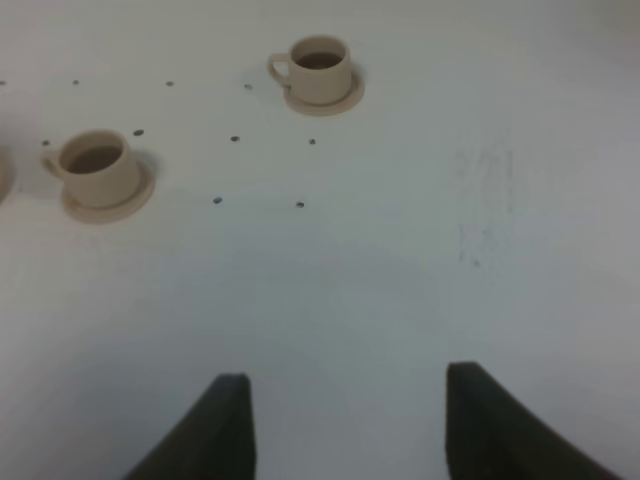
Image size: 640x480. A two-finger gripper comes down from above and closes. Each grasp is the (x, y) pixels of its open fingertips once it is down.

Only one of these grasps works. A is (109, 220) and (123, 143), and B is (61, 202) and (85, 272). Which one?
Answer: A

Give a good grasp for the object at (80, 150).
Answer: [[32, 188], [155, 175]]

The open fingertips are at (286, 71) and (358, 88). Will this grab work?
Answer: Yes

